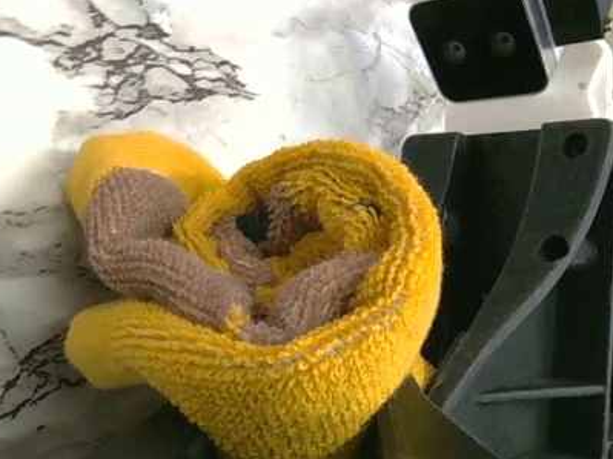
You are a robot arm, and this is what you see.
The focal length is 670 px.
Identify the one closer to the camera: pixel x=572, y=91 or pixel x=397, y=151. pixel x=572, y=91
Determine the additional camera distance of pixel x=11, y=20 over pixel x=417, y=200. 3.5 centimeters
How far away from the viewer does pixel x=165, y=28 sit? 18.2 centimeters
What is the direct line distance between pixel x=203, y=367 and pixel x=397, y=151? 20.7 centimeters
